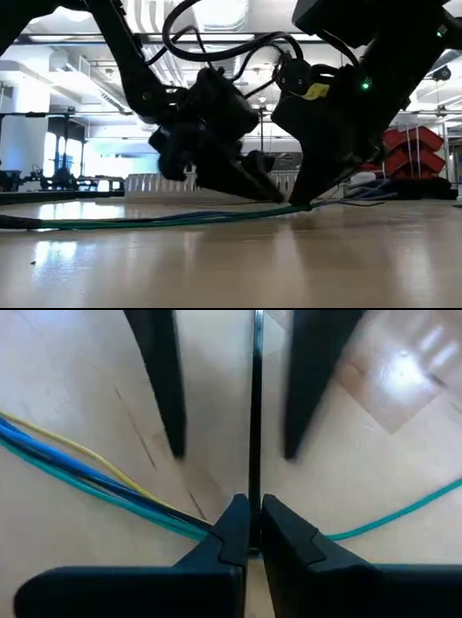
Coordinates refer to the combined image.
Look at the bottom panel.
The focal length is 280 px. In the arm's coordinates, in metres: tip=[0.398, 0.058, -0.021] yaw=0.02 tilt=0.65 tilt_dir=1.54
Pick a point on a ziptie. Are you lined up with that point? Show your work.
Ziptie: pixel (256, 412)
Going straight down, the gripper lands at: (259, 515)
Offset right in the picture ≈ 0.000 m
Offset up in the picture ≈ 0.049 m
Picture right, in the arm's axes = (cos(yaw), sin(yaw)) = (cos(0.02), sin(0.02)) = (1.000, 0.020)
Picture up, in the arm's axes = (-sin(yaw), cos(yaw)) = (-0.020, 1.000)
Move = offset right * picture right + offset up * picture up = 0.000 * (1.000, 0.020) + 0.049 * (-0.020, 1.000) = (-0.001, 0.049) m
New position = tip + move = (0.398, 0.058) + (-0.001, 0.049) = (0.397, 0.107) m
Length of the move = sqrt((-0.001)^2 + 0.049^2) = 0.049 m
Lined up (within 0.02 m)? 0.049 >= 0.02, so no
